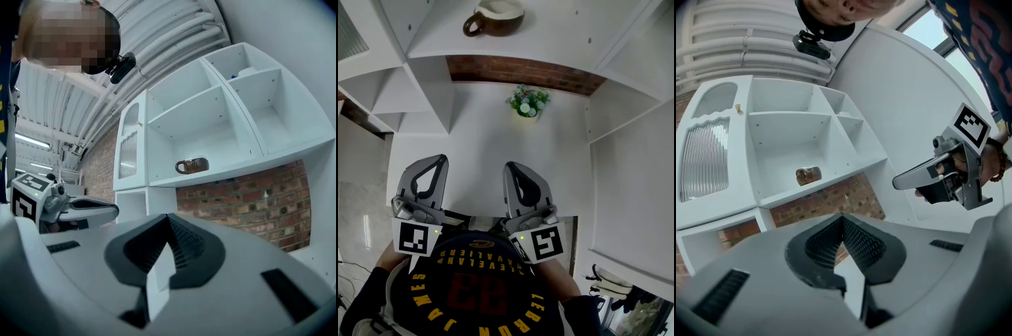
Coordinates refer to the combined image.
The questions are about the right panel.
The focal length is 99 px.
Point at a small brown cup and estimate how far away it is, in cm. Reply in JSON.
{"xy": [808, 175], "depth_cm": 34.8}
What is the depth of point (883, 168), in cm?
67.5
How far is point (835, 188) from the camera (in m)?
0.69
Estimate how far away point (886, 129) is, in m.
0.88
